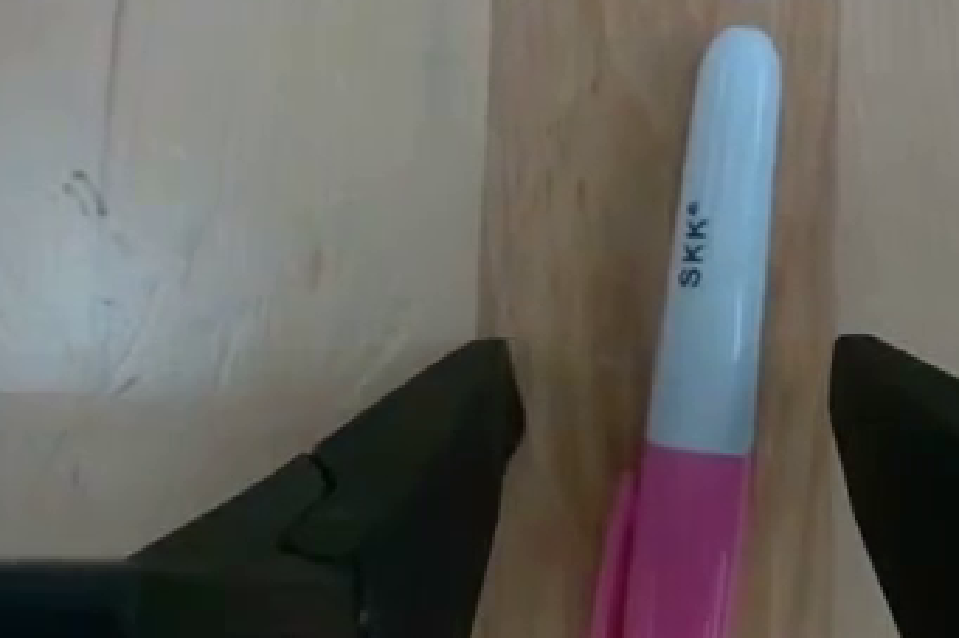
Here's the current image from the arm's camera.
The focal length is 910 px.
Estimate the straight-line distance from the gripper tips to the pink-capped marker. I need it in mm.
23mm.
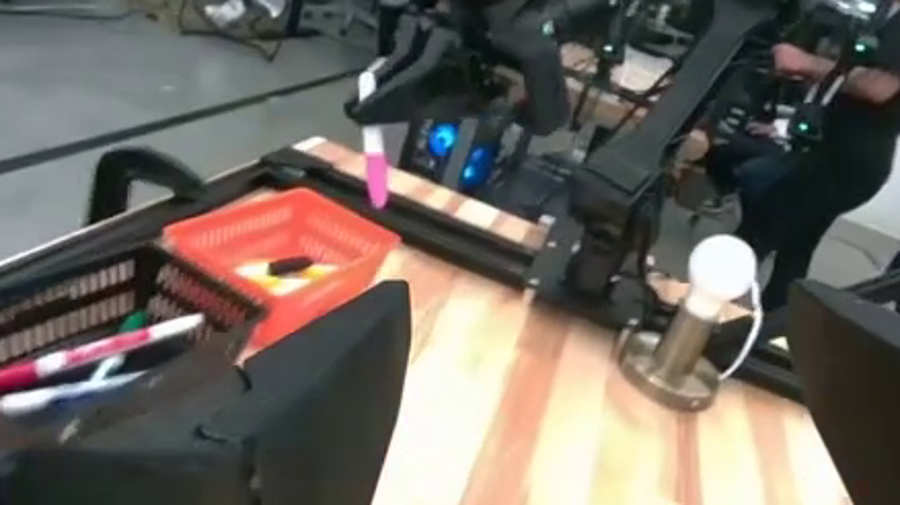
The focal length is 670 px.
Estimate the straight-line distance from the gripper tips to the marker at pixel <17, 376>. I need it in mm.
417mm.
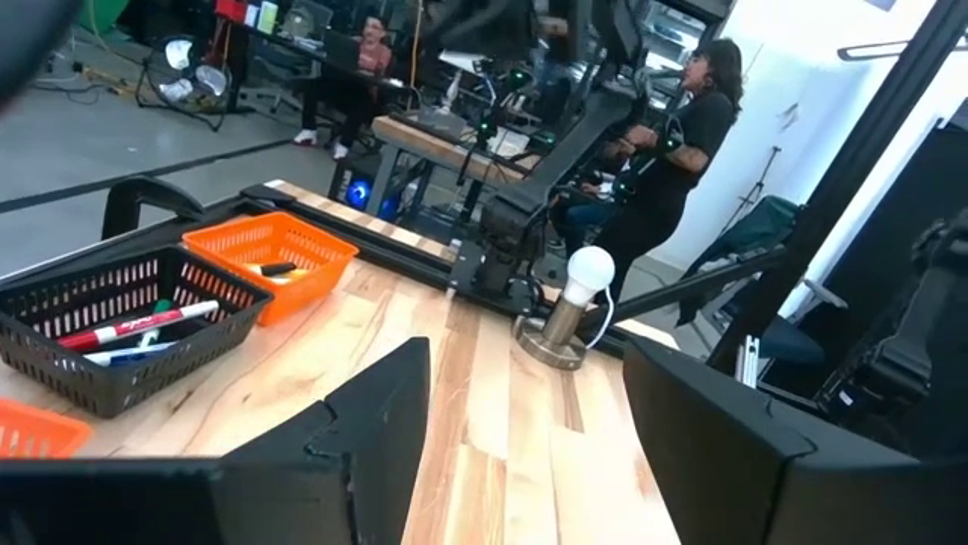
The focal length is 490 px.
Estimate the straight-line distance from the gripper tips to the pink-capped marker at pixel <173, 317>. I need it in mm.
396mm.
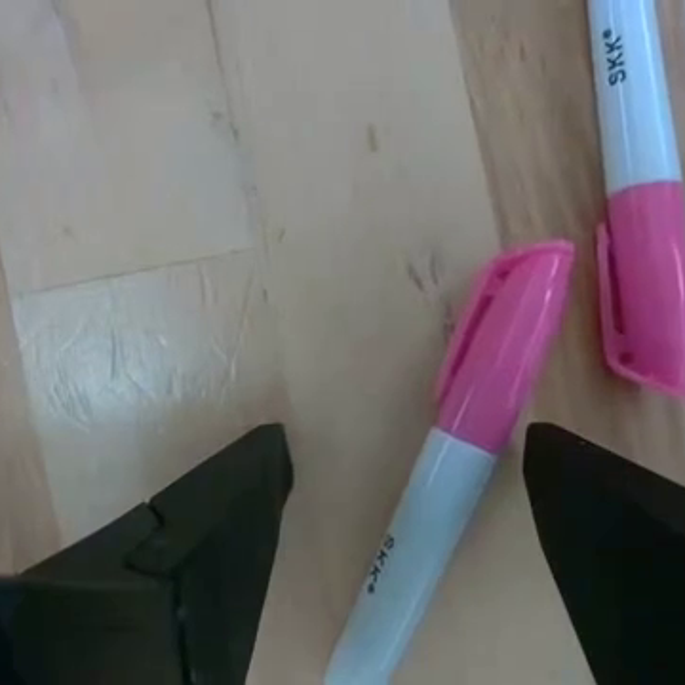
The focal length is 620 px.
Estimate the straight-line distance from the gripper tips to the pink marker at pixel <507, 330>. I need it in mm.
28mm.
